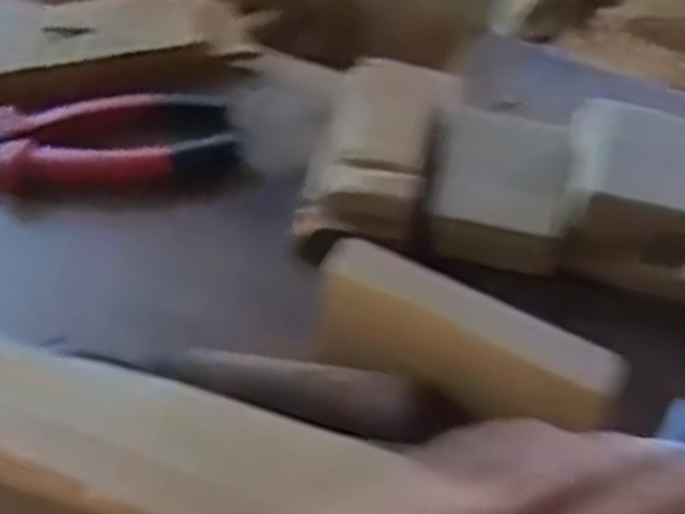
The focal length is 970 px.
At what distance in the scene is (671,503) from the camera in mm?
304

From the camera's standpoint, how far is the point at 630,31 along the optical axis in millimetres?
2129

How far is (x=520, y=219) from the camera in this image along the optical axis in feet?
1.602

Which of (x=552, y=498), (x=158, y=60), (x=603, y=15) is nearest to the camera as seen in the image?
(x=552, y=498)

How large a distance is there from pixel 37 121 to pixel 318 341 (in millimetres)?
220

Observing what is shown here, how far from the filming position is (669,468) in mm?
310

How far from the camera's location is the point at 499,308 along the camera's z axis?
16.06 inches

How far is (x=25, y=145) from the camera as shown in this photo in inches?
19.94

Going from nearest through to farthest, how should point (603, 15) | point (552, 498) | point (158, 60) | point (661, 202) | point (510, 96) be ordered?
point (552, 498), point (661, 202), point (158, 60), point (510, 96), point (603, 15)

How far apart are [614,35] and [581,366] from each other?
190.2 centimetres

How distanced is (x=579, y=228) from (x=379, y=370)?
5.33 inches

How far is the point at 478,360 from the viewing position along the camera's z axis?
1.313 feet

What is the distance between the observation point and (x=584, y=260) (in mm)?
482

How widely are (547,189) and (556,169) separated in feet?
0.039

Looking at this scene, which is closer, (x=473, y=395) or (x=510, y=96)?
(x=473, y=395)

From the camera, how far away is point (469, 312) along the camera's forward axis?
40.6 centimetres

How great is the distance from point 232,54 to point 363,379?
24.8 centimetres

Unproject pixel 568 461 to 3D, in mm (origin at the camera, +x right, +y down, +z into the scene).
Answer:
(74, 67, 319)

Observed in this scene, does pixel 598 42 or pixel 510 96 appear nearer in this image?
pixel 510 96

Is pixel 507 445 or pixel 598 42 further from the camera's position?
pixel 598 42

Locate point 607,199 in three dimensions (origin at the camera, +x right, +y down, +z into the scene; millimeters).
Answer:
(129, -28, 477)

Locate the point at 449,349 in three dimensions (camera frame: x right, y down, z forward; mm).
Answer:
(44, 38, 404)

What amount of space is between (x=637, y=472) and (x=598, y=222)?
0.630 ft
